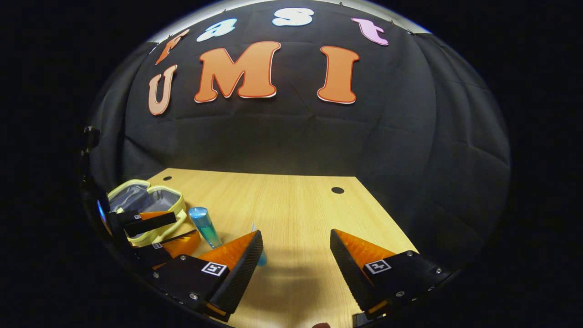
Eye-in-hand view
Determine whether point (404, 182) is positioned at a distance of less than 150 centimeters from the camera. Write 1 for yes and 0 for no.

1

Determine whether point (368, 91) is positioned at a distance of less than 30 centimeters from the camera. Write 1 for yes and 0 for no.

0

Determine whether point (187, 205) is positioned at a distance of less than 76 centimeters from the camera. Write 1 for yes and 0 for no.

1

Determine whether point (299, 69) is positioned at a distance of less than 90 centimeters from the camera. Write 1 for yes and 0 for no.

1

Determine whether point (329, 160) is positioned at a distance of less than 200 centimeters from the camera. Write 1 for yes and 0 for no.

1

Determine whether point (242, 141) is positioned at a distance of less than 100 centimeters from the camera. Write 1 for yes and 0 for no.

1

